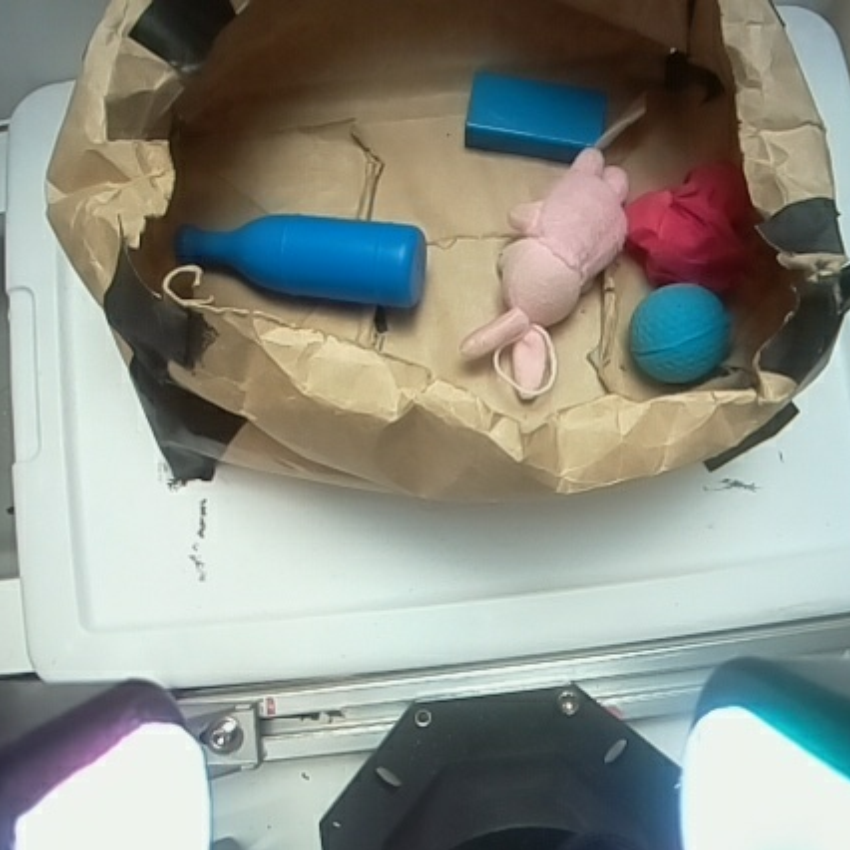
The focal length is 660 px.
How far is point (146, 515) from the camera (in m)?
0.288
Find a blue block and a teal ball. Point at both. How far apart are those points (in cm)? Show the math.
Blue block: pixel (539, 112), depth ≈ 29.0 cm
Teal ball: pixel (679, 332), depth ≈ 25.6 cm
Difference in the image plane ≈ 11.8 cm
Depth difference = 29.0 − 25.6 = 3.4 cm
Straight-line distance = √(difference in the image plane² + depth difference²) = √(11.8² + 3.4²) = 12.3 cm
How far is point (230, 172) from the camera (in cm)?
30.3
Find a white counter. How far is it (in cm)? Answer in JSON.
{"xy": [477, 567], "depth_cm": 28.0}
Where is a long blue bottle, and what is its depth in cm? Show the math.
Pixel: (304, 258)
Opposite edges: (297, 297), (304, 215)
Size in pixels = √((304 − 297)² + (297 − 215)²) = 82 px
Physical size ≈ 3.4 cm
Distance = focal length × physical size ÷ size in pixels = 660 × 3.4 ÷ 82 = 27.4 cm
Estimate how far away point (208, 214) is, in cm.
30.0
